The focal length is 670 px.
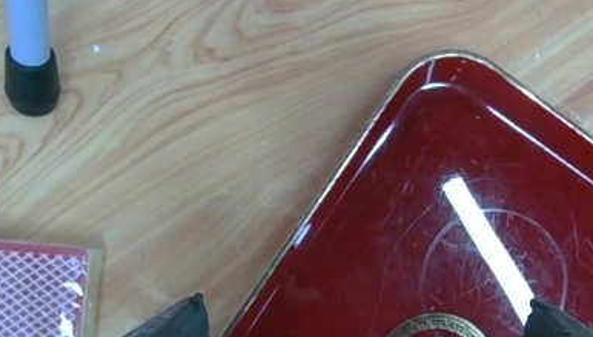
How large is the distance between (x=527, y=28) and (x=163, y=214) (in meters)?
0.180

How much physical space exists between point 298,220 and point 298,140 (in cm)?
3.4

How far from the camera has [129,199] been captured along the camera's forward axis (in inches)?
11.04

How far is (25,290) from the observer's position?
0.833ft

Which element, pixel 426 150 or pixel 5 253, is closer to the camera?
pixel 5 253

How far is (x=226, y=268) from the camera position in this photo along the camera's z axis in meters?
0.278

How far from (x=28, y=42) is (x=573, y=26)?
0.743 feet

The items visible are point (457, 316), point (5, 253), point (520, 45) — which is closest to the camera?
point (5, 253)

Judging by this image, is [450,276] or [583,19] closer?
[450,276]

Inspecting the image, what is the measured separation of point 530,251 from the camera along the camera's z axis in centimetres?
28.1

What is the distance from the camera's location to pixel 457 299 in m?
0.277

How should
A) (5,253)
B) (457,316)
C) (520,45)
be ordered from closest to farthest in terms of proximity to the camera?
(5,253)
(457,316)
(520,45)

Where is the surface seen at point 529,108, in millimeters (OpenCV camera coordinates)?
(99, -26, 278)

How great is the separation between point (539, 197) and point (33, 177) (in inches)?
8.36

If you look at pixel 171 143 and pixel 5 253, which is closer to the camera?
pixel 5 253

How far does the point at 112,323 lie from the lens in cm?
27.3

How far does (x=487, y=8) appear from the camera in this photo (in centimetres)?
29.8

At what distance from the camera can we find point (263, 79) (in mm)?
289

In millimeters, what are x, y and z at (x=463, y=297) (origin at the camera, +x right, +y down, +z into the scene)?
(72, 56, 277)

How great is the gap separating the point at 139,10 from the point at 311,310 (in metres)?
0.143

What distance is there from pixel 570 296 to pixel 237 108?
166 millimetres

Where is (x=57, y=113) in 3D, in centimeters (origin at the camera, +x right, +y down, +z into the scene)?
(-9.6, -2.1, 28.4)

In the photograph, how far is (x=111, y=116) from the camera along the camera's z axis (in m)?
0.285
